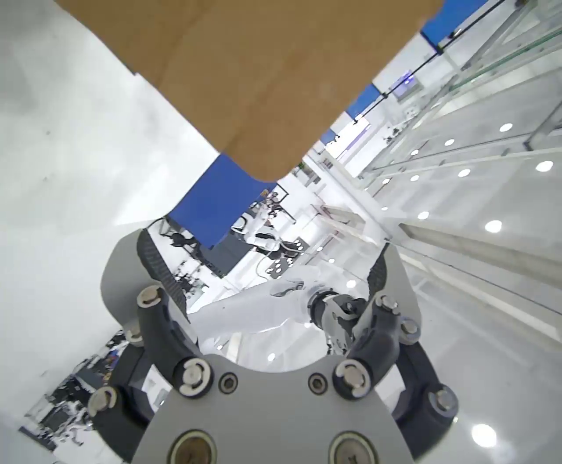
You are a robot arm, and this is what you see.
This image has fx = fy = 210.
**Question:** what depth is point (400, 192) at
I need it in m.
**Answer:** 7.12

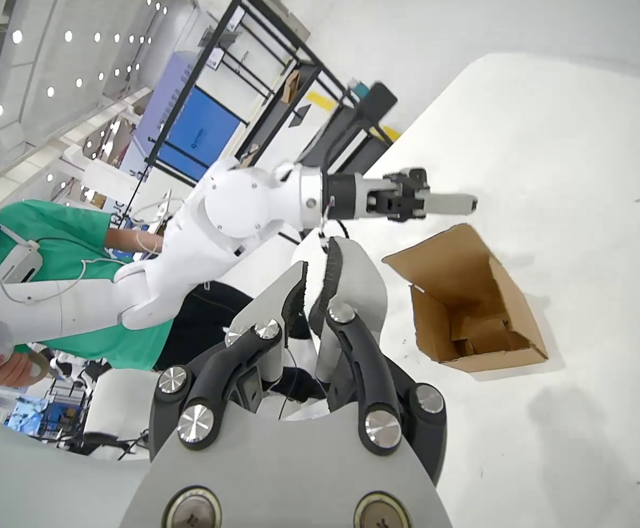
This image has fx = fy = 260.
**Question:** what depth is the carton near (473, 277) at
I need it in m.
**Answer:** 0.29

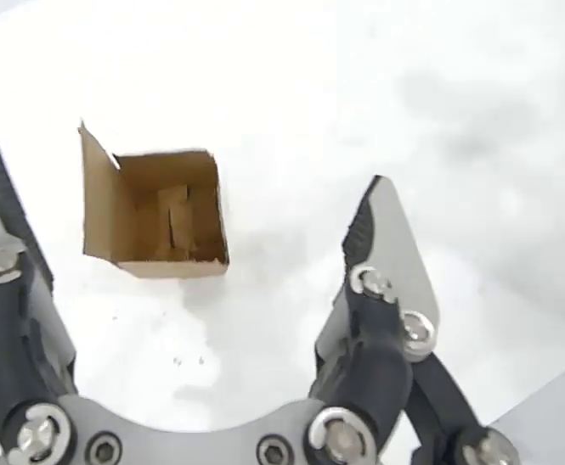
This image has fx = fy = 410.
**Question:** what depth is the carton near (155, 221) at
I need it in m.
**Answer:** 0.35

